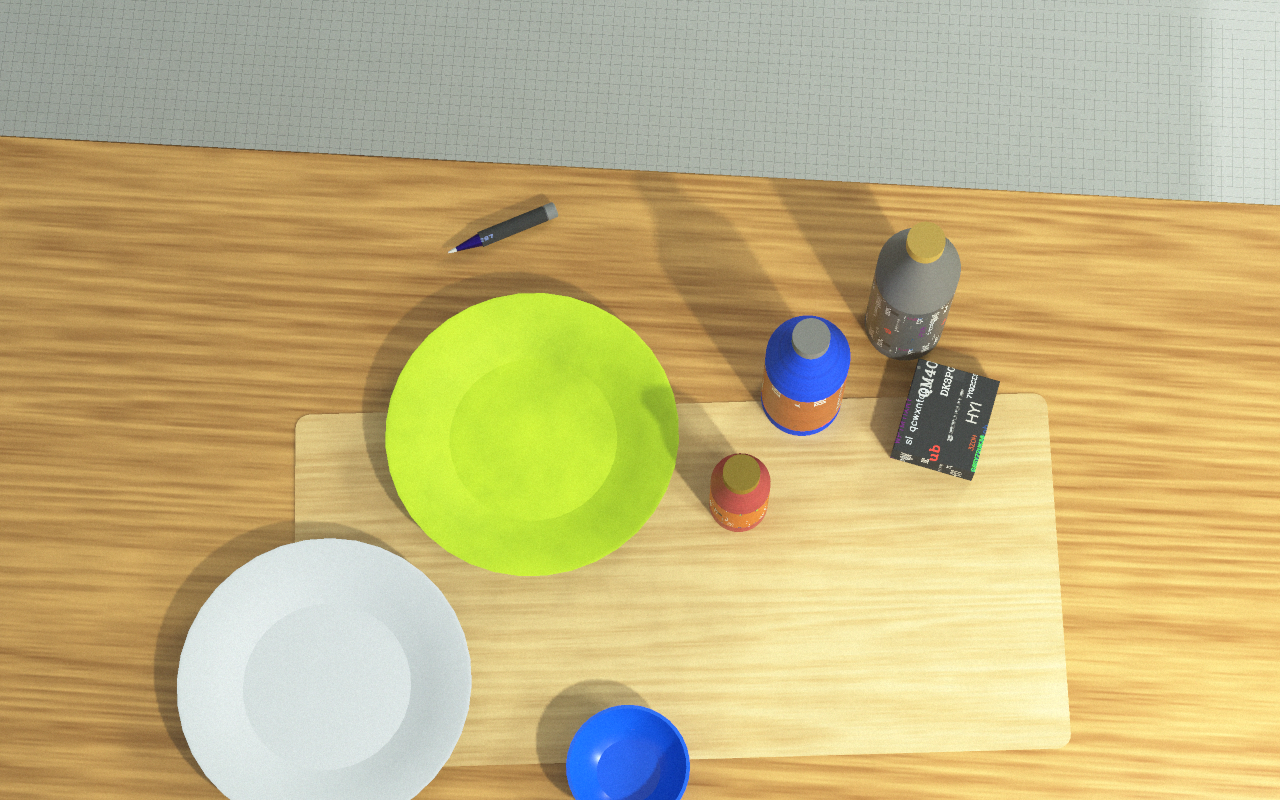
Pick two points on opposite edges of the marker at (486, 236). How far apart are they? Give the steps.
Physical span: about 9.9 cm
Opposite edges: (448, 252), (555, 209)
Apparent span = sqrt((555 - 448)^2 + (252 - 209)^2) = 115 px
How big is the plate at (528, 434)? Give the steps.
Physical span: about 24.4 cm
Opposite edges: (386, 434), (678, 434)
Apparent span = 678 - 386 = 292 px
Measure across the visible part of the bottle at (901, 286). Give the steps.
Physical span: about 6.5 cm
Opposite edges: (873, 278), (951, 302)
Apparent span = sqrt((951 - 873)^2 + (302 - 278)^2) = 82 px
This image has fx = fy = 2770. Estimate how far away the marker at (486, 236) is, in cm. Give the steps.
Depth = focal length * physical span / apparent span = 2770 * 9.9 / 115 = 238.5 cm
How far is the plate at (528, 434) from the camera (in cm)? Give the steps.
Depth = focal length * physical span / apparent span = 2770 * 24.4 / 292 = 231.5 cm
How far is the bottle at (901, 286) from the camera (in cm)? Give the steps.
Depth = focal length * physical span / apparent span = 2770 * 6.5 / 82 = 219.6 cm
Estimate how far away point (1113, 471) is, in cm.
231.8
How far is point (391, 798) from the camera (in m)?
2.227
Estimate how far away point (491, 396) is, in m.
2.336
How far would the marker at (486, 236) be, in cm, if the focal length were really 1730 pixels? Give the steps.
Depth = focal length * physical span / apparent span = 1730 * 9.9 / 115 = 148.9 cm
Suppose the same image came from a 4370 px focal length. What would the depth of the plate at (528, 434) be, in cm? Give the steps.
Depth = focal length * physical span / apparent span = 4370 * 24.4 / 292 = 365.2 cm
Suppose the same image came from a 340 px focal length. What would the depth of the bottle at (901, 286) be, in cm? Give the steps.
Depth = focal length * physical span / apparent span = 340 * 6.5 / 82 = 27.0 cm
